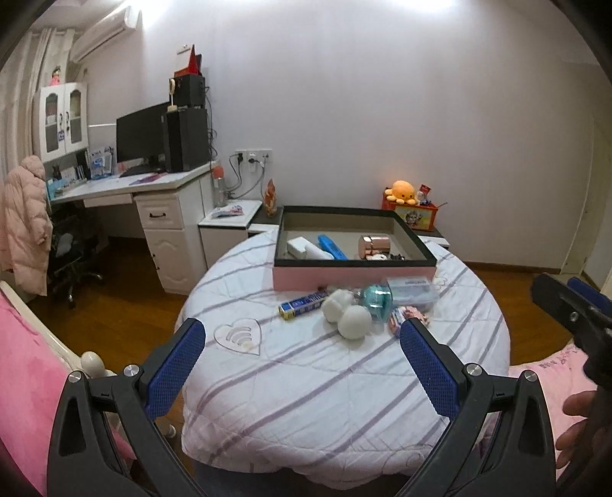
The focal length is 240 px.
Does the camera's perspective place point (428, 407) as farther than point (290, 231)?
No

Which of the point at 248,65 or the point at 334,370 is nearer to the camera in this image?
the point at 334,370

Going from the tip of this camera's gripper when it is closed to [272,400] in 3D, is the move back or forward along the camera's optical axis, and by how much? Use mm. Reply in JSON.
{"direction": "forward", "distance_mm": 84}

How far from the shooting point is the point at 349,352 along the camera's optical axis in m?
0.27

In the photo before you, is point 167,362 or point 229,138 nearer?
point 167,362

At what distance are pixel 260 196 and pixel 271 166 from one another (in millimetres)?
219

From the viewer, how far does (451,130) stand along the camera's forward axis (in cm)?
118.0

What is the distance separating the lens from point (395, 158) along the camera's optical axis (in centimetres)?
133.8

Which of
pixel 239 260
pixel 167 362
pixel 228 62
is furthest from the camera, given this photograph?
pixel 228 62

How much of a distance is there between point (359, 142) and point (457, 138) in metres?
0.71

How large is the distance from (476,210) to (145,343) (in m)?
2.38

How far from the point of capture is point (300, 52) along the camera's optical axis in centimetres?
104.5

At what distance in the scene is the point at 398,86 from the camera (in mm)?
1097

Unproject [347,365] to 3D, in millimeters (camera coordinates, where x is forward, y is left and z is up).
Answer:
(256, -57, -137)

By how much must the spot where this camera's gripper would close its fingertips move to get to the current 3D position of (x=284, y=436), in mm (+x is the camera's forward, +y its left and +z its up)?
(49, 16, -148)

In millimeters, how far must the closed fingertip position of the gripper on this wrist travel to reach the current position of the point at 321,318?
206

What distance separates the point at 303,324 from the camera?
0.31m

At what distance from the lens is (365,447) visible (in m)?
0.17

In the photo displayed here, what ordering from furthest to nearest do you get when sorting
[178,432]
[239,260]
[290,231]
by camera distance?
[178,432] > [290,231] > [239,260]

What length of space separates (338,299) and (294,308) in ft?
0.22

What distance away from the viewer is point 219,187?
1393 mm

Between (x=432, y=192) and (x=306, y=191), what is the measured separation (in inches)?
34.66

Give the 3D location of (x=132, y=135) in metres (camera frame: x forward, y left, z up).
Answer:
(1.186, 1.163, 0.807)

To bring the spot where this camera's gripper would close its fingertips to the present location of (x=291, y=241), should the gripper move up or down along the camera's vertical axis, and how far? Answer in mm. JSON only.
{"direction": "up", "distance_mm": 56}

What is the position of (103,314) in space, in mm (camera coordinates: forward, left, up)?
(1109, 1299, -410)

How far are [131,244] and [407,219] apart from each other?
232.8cm

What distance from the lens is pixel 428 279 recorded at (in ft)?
1.22
